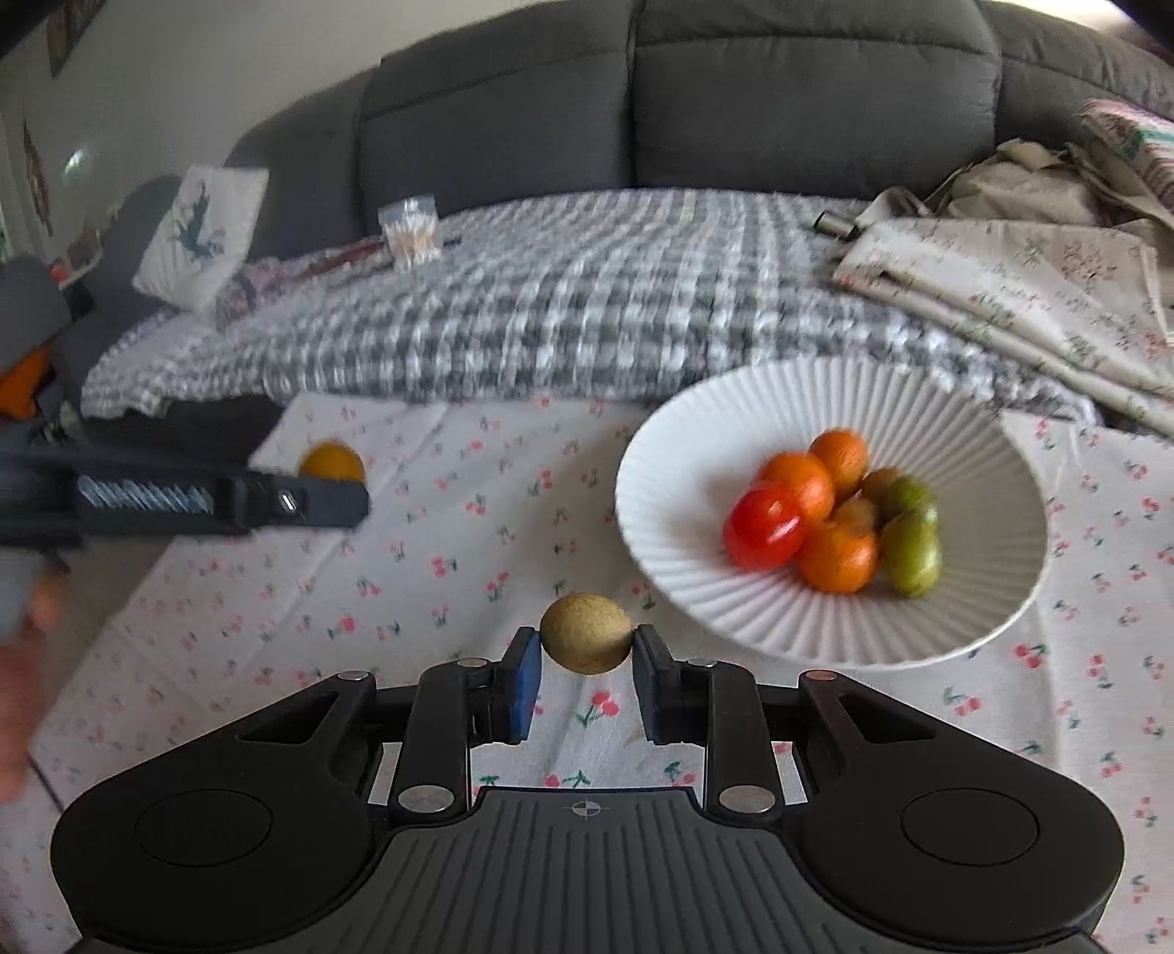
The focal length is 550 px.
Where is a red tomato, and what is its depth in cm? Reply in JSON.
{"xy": [764, 531], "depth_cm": 21.5}
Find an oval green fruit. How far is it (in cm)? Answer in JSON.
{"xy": [910, 548], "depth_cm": 19.6}
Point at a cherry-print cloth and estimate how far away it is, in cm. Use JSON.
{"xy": [491, 501], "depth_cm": 33.2}
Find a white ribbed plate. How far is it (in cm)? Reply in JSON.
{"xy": [695, 455], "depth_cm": 29.2}
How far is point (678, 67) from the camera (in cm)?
64.4
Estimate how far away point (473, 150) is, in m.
0.810
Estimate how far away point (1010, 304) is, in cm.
29.1
